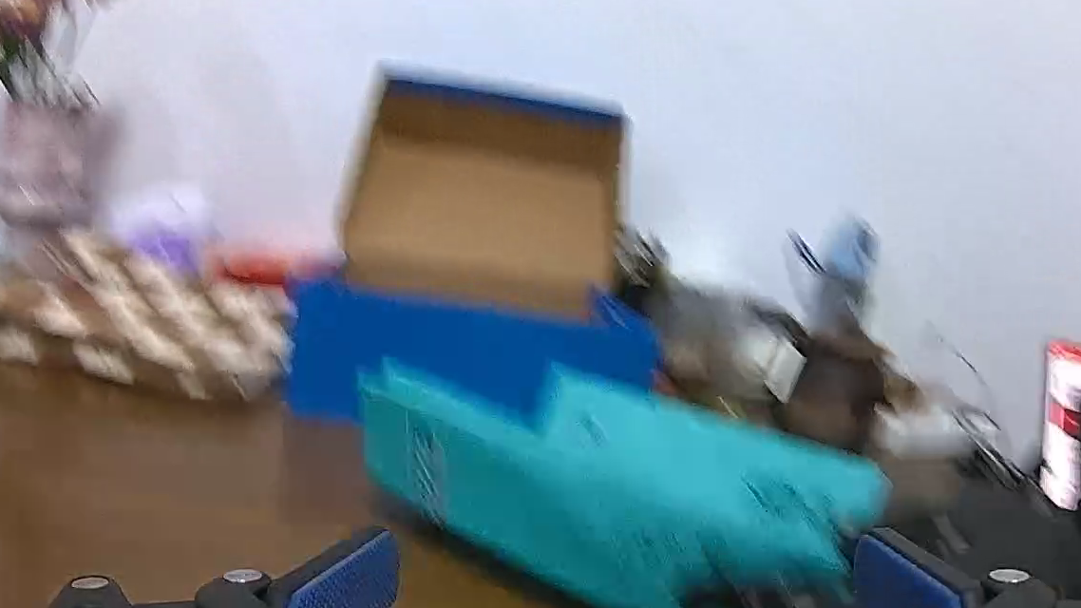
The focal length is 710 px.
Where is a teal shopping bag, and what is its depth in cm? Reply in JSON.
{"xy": [611, 495], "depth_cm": 30.8}
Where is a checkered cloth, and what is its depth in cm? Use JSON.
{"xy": [126, 324], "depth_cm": 48.9}
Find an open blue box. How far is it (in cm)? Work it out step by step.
Pixel: (468, 324)
Edge pixels: (293, 347), (655, 370)
Span in pixels = √((655 - 293)² + (370 - 347)²) = 363 px
Physical span ≈ 28.2 cm
Depth = focal length · physical span / span in pixels = 710 · 28.2 / 363 = 55.2 cm
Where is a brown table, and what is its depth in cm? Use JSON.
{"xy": [88, 495], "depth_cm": 30.7}
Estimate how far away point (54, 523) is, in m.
0.270
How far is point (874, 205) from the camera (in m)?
0.964
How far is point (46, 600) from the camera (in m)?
0.218
